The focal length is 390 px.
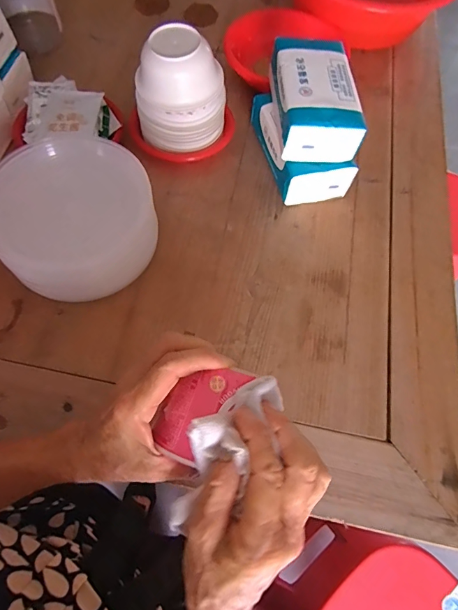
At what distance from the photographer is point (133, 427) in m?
0.262

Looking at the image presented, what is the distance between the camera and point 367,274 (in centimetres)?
48.8

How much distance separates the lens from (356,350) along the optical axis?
17.49 inches

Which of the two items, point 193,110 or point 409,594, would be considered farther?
point 409,594

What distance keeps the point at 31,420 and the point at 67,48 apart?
0.603m

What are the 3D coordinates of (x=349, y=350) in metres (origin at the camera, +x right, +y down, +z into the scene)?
(0.135, 0.051, 0.444)

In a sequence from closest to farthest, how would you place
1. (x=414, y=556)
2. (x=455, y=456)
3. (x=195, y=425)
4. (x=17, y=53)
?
(x=195, y=425) → (x=455, y=456) → (x=17, y=53) → (x=414, y=556)

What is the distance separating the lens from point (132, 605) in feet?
1.092

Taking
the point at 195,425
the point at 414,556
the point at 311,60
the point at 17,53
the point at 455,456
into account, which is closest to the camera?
the point at 195,425

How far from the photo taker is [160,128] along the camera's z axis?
0.509 metres

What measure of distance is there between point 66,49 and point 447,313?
70.7 centimetres

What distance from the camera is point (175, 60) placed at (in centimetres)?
45.6

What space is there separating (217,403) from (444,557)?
3.973 feet

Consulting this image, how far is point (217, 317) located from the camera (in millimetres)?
453

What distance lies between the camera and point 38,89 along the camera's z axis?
555 mm

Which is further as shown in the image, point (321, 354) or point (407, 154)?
point (407, 154)

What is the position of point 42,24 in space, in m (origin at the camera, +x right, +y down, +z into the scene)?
(-0.316, -0.474, 0.667)

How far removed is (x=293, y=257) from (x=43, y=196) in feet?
0.968

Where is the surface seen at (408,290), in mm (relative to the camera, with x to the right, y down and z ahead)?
(218, -17, 480)

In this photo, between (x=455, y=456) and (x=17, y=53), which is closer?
(x=455, y=456)

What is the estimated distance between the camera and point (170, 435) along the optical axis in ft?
0.905

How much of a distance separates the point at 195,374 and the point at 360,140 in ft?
1.144

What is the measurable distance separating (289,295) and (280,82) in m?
0.258
